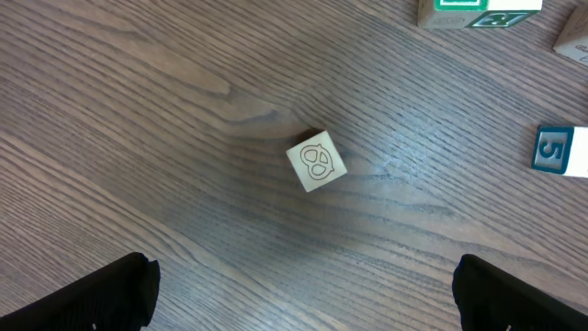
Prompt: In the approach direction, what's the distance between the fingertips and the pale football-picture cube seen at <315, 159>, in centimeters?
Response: 10.2 centimeters

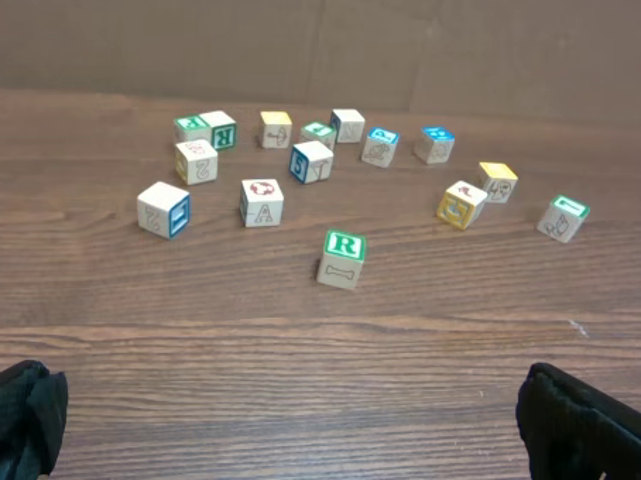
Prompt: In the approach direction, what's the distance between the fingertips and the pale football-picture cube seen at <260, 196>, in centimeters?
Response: 28.0 centimeters

